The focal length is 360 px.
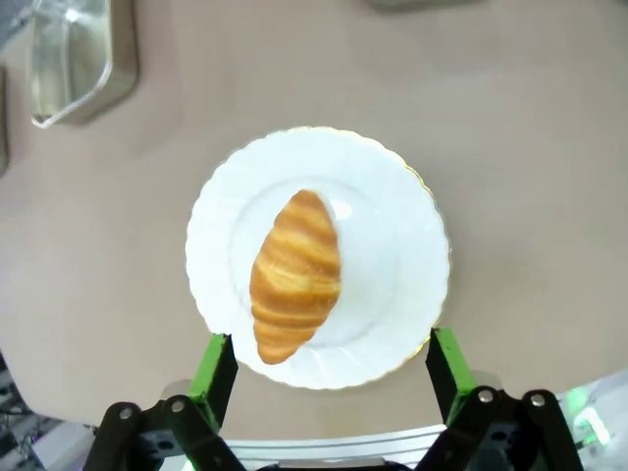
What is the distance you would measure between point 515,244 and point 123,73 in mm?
375

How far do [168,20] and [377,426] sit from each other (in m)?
0.451

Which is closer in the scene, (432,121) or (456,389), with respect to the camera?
(456,389)

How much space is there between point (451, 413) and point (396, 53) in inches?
10.18

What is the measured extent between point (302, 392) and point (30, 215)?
1.324 ft

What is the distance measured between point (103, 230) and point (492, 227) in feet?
1.232

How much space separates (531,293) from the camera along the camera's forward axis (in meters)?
0.263

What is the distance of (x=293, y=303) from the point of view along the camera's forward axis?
0.252 meters

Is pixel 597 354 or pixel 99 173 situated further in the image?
pixel 99 173

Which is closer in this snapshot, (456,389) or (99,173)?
(456,389)

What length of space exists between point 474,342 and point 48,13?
579 millimetres

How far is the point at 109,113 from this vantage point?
30.9cm

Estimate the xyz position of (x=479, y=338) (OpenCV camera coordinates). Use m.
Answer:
(0.143, 0.083, 0.279)

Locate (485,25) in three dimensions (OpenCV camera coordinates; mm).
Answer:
(142, -182, 232)

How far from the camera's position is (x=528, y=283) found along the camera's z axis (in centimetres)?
26.2

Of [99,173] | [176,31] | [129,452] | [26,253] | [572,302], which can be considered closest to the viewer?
[129,452]

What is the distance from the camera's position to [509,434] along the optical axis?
3.33 inches

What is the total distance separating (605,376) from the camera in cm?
25.8

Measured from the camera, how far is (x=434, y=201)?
9.98 inches

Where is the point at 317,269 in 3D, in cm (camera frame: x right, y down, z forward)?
(0.2, 1.9, 25.3)

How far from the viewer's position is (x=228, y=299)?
30.4 centimetres

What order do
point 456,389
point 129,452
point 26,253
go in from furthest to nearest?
point 26,253
point 456,389
point 129,452

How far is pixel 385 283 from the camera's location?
0.278 metres
